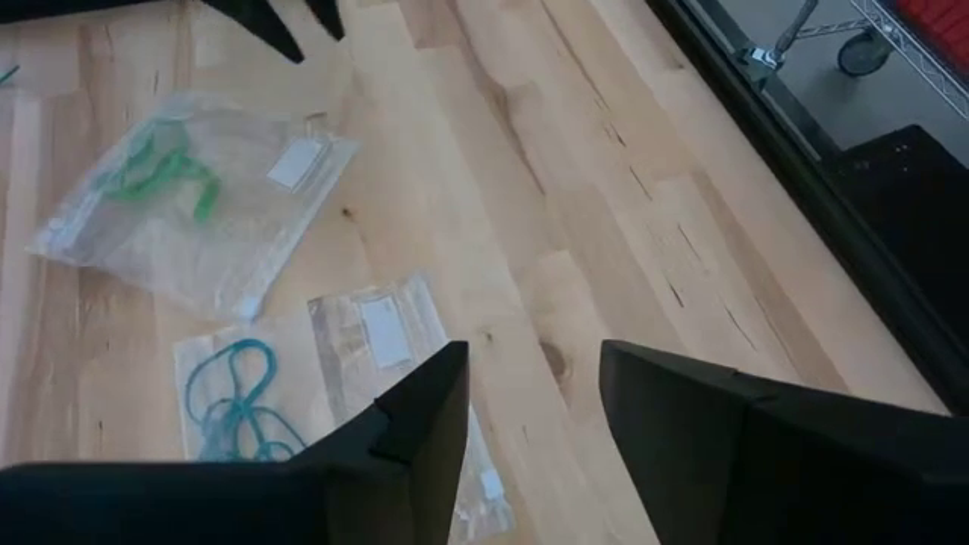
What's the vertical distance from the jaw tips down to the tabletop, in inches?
7.4
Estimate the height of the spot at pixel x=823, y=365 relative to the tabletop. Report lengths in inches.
0.0
